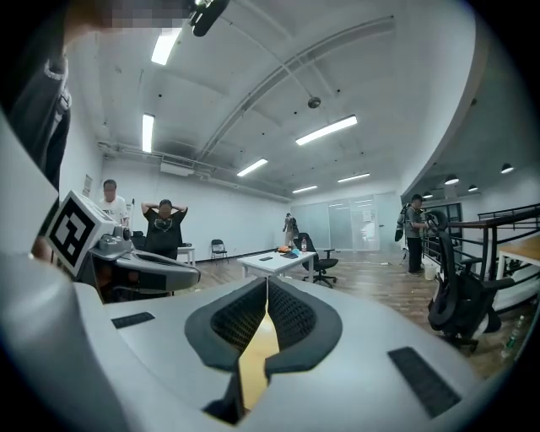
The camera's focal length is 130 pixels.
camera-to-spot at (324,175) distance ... 619 centimetres
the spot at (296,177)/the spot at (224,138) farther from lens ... The spot at (296,177)
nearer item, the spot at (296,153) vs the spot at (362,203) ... The spot at (296,153)
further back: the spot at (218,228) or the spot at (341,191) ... The spot at (341,191)
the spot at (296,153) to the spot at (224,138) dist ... 252 centimetres
